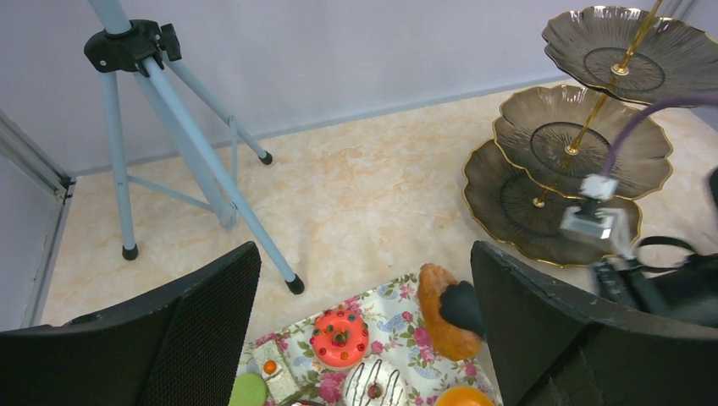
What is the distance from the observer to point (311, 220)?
1.812 ft

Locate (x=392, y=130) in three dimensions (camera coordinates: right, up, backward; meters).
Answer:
(0.050, 0.132, -0.668)

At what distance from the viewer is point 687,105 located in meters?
0.32

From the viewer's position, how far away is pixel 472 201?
52.4 cm

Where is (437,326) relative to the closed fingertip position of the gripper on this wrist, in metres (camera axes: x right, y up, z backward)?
(0.072, -0.105, -0.217)

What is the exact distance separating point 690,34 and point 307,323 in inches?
20.59

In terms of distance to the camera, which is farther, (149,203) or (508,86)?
(508,86)

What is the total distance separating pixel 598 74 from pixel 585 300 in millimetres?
371

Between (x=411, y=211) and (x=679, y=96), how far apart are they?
1.094 ft

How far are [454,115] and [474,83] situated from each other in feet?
0.35

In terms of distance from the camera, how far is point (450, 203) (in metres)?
0.57

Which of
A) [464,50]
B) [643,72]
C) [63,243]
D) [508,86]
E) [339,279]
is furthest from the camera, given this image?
[508,86]

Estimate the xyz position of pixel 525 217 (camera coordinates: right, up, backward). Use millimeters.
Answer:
(238, -22, -543)

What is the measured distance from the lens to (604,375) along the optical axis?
0.07 m

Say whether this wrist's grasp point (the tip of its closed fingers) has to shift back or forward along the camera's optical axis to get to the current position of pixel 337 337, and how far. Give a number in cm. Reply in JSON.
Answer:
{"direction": "forward", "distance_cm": 26.9}

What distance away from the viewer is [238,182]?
1.965 feet

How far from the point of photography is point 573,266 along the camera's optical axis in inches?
18.11

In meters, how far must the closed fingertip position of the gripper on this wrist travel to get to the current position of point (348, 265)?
0.36

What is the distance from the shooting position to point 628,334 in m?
0.06

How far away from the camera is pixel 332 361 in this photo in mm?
405

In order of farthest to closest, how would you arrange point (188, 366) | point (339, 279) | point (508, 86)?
point (508, 86) > point (339, 279) > point (188, 366)

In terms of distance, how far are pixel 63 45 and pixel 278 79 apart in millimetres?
292

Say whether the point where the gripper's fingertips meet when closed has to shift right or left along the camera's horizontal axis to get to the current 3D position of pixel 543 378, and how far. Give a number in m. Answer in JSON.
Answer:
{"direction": "right", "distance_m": 0.044}

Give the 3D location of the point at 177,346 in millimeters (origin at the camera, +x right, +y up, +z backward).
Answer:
(-43, -33, -84)

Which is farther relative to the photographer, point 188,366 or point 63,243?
point 63,243

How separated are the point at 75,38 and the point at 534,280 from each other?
0.63 m

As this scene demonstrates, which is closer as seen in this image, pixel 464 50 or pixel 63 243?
pixel 63 243
